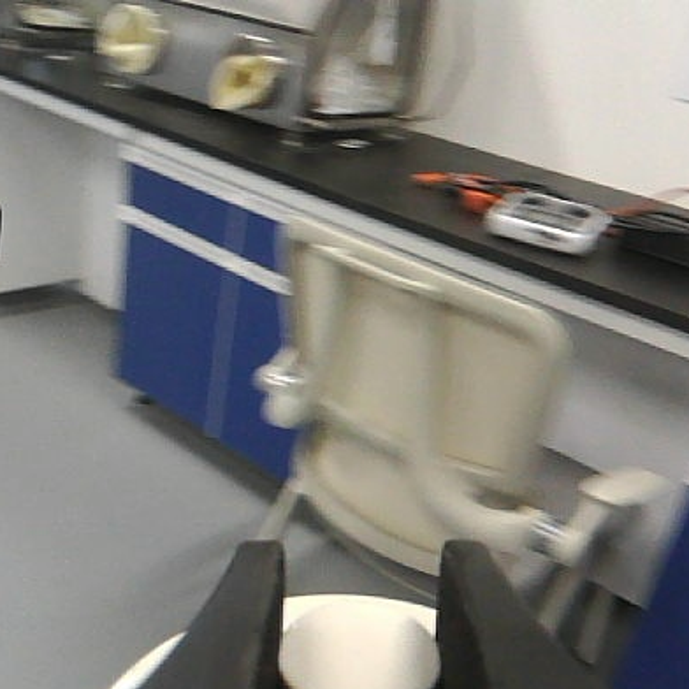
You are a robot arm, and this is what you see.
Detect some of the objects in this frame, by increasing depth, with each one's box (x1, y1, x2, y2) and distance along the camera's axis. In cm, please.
1. beige chair: [257, 220, 659, 573]; 102.0 cm
2. gray multimeter: [485, 192, 612, 255]; 141.4 cm
3. beige round gauge: [209, 54, 281, 111]; 188.4 cm
4. blue cabinet: [120, 162, 295, 476]; 198.9 cm
5. beige round gauge: [97, 4, 169, 74]; 202.6 cm

